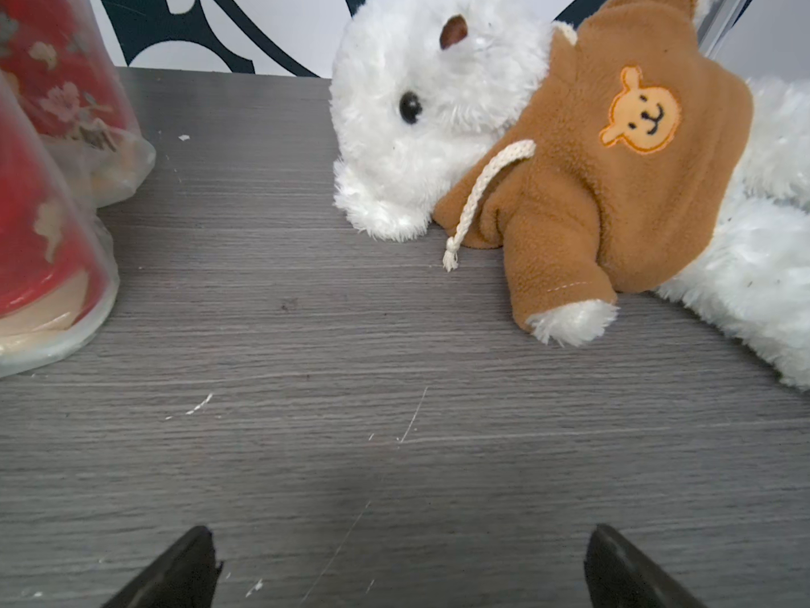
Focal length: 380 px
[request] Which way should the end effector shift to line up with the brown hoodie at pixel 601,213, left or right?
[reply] Right.
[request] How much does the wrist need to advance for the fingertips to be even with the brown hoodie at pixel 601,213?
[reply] Approximately 116 millimetres.
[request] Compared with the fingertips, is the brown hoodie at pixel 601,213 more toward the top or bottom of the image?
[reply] Top.
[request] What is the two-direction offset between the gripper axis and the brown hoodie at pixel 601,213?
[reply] Right: 87 millimetres, up: 52 millimetres.
